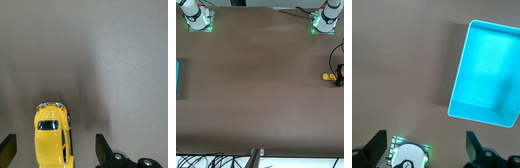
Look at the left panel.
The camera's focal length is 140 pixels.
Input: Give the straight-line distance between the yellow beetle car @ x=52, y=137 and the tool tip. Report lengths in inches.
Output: 0.3 in
